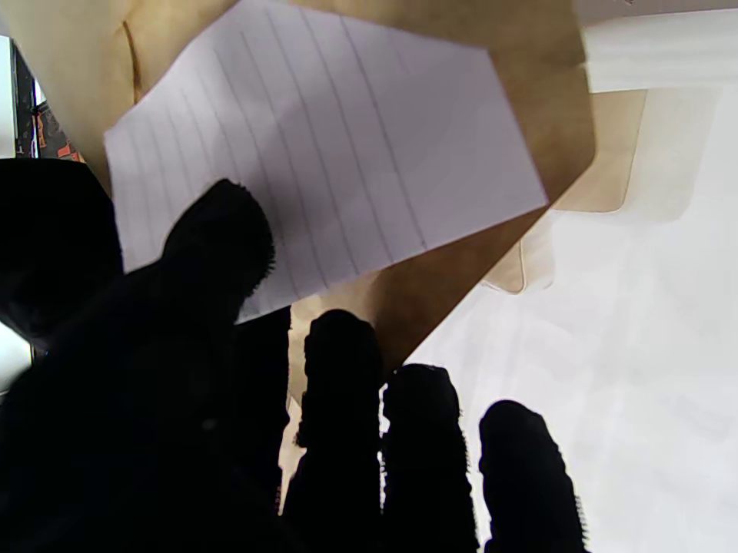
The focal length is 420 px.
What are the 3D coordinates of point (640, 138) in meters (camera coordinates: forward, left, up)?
(0.405, -0.249, 0.127)

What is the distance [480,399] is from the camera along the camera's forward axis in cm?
50.8

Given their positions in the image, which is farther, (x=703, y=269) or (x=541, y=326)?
(x=541, y=326)

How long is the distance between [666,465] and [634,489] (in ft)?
0.130

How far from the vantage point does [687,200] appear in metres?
0.387

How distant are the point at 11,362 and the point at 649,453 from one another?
12.754 ft

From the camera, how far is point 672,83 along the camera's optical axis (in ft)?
1.279

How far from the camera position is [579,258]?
43.9cm

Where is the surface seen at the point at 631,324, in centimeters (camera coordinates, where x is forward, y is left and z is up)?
(41.6, -24.9, -4.6)

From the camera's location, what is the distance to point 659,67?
0.394 metres

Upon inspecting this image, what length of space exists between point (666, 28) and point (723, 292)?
0.235 meters

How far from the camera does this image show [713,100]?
0.374 m

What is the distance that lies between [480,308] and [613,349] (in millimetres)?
138

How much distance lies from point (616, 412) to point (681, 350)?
83 millimetres

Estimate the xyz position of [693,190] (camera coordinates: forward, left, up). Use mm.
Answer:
(385, -281, 75)

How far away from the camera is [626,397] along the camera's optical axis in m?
0.421

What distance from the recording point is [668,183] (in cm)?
39.4

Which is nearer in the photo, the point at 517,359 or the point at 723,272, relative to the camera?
the point at 723,272

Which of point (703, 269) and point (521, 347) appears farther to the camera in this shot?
point (521, 347)

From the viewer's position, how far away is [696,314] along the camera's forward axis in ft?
1.271

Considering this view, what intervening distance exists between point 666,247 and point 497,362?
0.651 feet
